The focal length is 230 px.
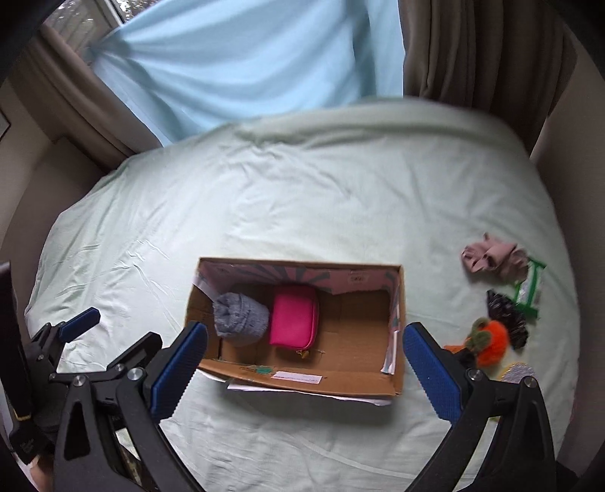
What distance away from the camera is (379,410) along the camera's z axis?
29.1 cm

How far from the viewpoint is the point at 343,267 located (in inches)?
12.08

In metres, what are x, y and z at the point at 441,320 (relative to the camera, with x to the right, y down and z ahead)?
(0.228, 0.101, 0.322)

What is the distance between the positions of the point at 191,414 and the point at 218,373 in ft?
0.64

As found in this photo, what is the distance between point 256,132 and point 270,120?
0.05 meters

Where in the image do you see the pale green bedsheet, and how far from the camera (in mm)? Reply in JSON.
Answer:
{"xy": [303, 189], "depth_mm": 493}

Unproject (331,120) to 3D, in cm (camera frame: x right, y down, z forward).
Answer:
(7.3, -35.3, 51.7)

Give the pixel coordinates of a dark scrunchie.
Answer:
[507, 316]

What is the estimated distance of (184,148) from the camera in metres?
0.71

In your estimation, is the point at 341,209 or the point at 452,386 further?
the point at 341,209

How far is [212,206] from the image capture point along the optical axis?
54.4cm

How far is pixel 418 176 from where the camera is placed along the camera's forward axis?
1.423 ft

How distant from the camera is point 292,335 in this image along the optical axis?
0.34 metres

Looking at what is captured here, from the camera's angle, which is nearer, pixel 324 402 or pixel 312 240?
pixel 324 402

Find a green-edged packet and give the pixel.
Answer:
(528,290)

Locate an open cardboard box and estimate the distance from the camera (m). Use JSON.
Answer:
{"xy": [397, 363], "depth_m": 0.245}

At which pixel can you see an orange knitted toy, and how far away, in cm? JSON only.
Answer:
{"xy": [492, 341], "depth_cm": 23.5}

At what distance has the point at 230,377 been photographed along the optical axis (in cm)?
28.0

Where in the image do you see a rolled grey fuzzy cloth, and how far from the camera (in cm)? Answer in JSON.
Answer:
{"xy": [240, 316], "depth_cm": 33.2}

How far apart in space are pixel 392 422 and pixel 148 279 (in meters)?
0.62

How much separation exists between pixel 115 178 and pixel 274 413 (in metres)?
1.15

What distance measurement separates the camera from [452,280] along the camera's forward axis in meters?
0.34

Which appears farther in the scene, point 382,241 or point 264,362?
point 382,241
